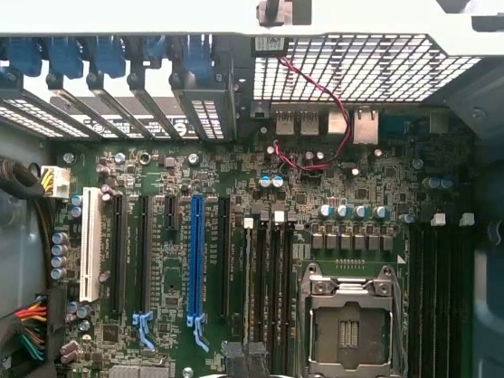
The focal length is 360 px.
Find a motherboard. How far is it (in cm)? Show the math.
Location: (194, 248)
Endpoints: (54, 268), (470, 261)
Apparent size = sqrt((470 - 54)**2 + (268 - 261)**2) = 416 px
Real size ~ 32.0 cm
Distance from the camera = focal length * real size / apparent size = 360 * 32.0 / 416 = 27.7 cm
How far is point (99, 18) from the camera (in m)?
0.132
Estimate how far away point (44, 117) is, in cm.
22.2
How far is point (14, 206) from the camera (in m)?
0.239
